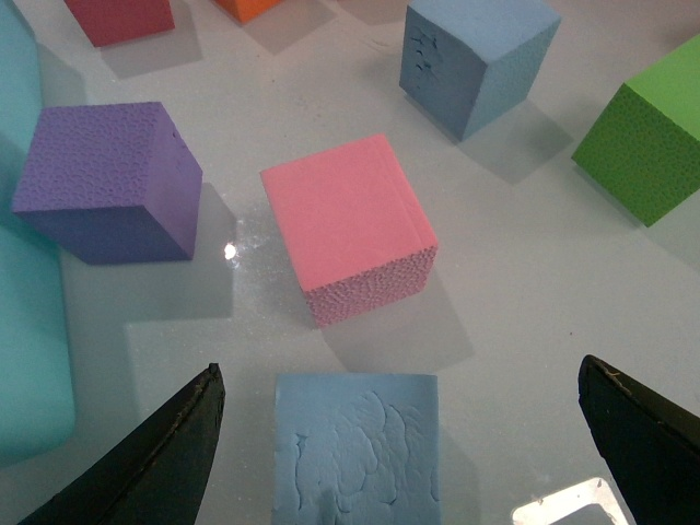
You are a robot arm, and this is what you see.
Which gripper-frame move puts the fingers right at the blue block located at [475, 54] in inches? Round it. Tell me briefly.
The blue block located at [475, 54] is 2 in right, 2 in up and 7 in forward.

